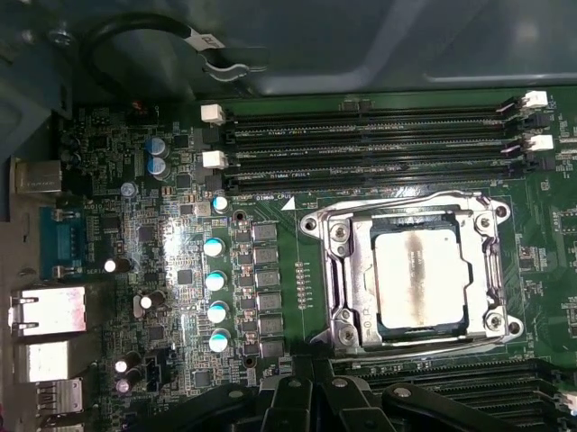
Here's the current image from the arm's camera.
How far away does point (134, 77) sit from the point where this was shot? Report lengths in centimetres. 14.7
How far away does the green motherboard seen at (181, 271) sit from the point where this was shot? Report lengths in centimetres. 16.4
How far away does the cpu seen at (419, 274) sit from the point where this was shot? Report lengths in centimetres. 16.3
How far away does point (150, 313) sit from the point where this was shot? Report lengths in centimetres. 16.2
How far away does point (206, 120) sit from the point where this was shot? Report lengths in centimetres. 15.4
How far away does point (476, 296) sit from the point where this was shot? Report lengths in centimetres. 16.6
